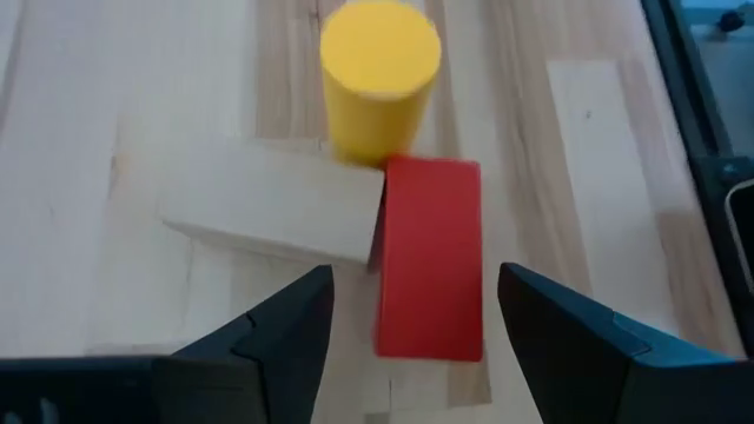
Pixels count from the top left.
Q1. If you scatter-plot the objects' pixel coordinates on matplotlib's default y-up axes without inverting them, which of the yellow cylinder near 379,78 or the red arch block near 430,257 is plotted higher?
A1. The red arch block.

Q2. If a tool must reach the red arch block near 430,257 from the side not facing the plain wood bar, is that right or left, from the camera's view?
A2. Right.

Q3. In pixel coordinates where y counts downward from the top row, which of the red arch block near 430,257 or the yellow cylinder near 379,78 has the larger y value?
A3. The red arch block.

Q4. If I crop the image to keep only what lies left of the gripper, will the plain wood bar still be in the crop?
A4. Yes.

